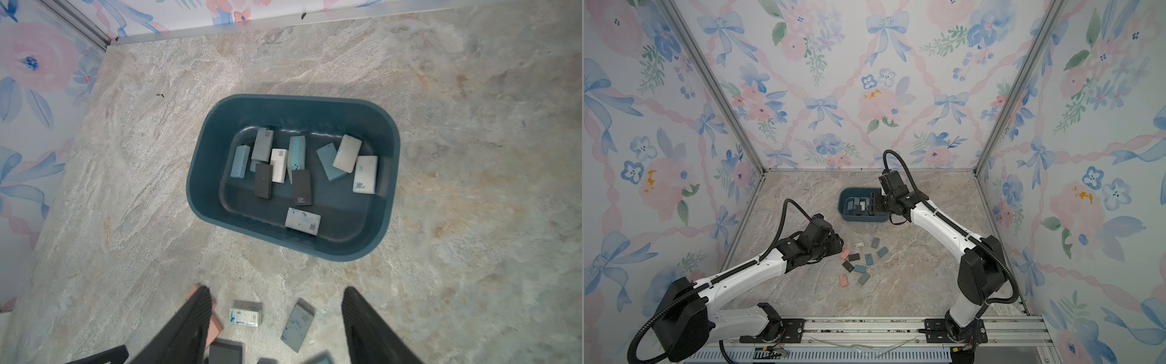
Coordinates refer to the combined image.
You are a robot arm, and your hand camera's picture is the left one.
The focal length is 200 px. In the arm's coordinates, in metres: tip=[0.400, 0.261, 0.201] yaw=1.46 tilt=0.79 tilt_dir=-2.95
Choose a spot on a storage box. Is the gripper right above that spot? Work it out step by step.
Storage box: at (204, 176)
Where the gripper would land: (320, 265)
Gap right in the picture ≈ -0.153 m
Gap up in the picture ≈ 0.111 m
Picture right, in the arm's axes = (cos(yaw), sin(yaw)) = (cos(1.46), sin(1.46)) = (0.111, 0.994)
Picture up, in the arm's axes = (-sin(yaw), cos(yaw)) = (-0.994, 0.111)
Move = gap right × picture right + gap up × picture up = -0.153 × (0.111, 0.994) + 0.111 × (-0.994, 0.111) = (-0.127, -0.140) m
Target = tip + move = (0.400, 0.261) + (-0.127, -0.140) = (0.273, 0.121) m
Distance to move = √((-0.127)² + (-0.140)²) = 0.189 m
Lined up (within 0.02 m)? 0.189 ≥ 0.02, so no
